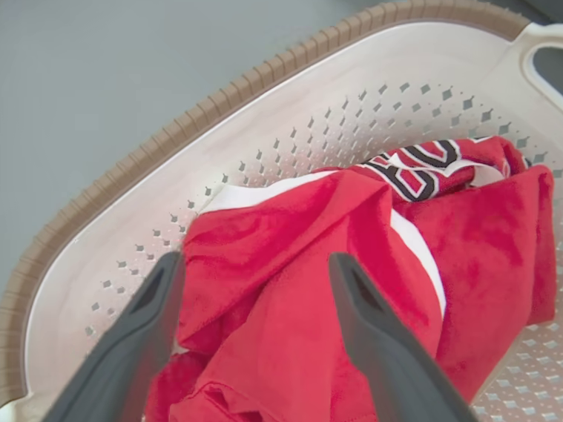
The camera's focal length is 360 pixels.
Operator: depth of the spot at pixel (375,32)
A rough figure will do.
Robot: About 20 cm from the camera.
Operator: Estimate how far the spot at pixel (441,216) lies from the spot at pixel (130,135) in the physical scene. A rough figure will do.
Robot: Somewhere around 31 cm.
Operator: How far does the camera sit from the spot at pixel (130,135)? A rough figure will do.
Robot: Depth: 38 cm.
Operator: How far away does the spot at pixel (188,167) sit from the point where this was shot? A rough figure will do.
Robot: 20 cm.
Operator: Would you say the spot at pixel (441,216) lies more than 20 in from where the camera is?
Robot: No.
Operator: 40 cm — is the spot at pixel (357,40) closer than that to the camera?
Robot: Yes.
